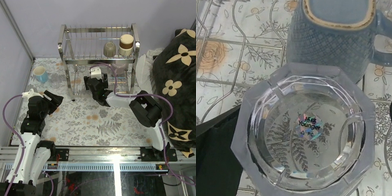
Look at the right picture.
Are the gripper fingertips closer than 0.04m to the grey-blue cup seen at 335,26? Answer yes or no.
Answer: No.
